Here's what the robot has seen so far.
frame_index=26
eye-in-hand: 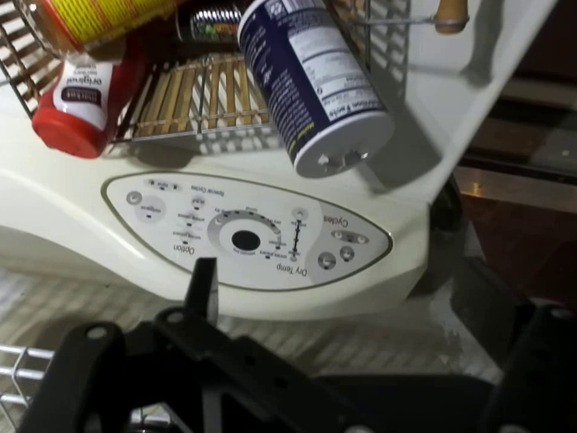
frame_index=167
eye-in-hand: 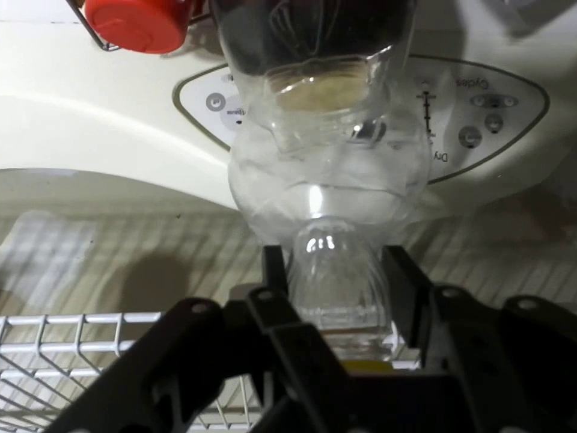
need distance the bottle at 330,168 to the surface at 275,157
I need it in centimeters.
2.5

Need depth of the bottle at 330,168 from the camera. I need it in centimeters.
18.4

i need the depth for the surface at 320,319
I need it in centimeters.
15.9

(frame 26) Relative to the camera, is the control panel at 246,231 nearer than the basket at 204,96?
no

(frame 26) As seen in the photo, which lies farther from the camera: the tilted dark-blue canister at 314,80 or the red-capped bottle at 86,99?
red-capped bottle

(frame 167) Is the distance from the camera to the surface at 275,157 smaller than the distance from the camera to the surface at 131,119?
yes

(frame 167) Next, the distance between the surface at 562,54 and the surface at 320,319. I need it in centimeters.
44.1

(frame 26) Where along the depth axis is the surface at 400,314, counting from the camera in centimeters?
87.5

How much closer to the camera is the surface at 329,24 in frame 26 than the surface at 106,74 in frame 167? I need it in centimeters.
5.9

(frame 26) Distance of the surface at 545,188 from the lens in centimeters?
171.8

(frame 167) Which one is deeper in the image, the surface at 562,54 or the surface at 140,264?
surface at 140,264

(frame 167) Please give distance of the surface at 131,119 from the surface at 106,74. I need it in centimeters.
5.3

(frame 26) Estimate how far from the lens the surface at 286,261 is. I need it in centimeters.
52.9

